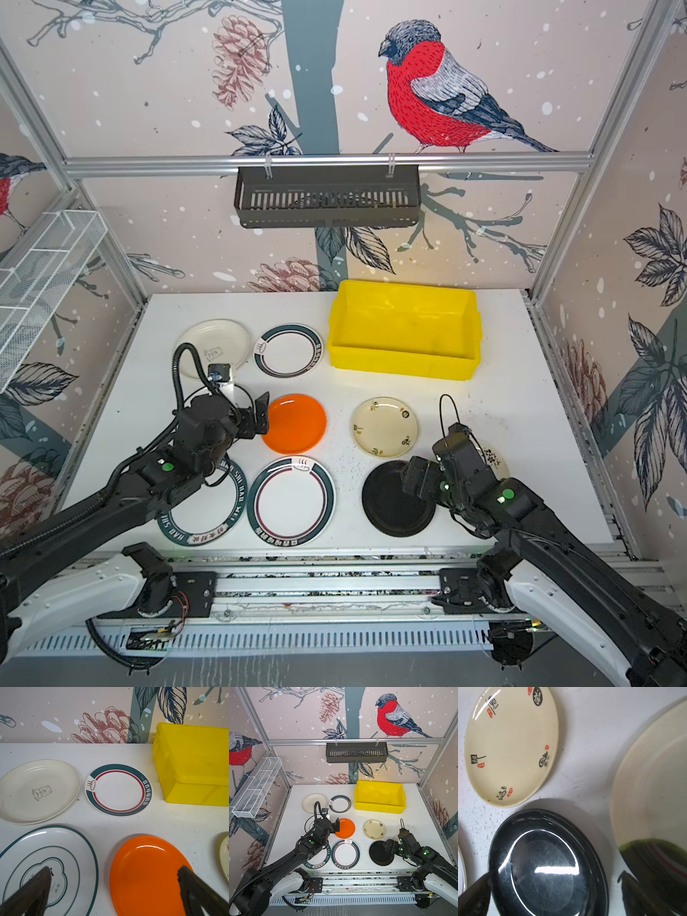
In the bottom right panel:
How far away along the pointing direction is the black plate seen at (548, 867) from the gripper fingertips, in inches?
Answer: 1.7 inches more.
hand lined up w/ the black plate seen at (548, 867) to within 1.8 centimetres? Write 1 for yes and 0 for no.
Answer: 0
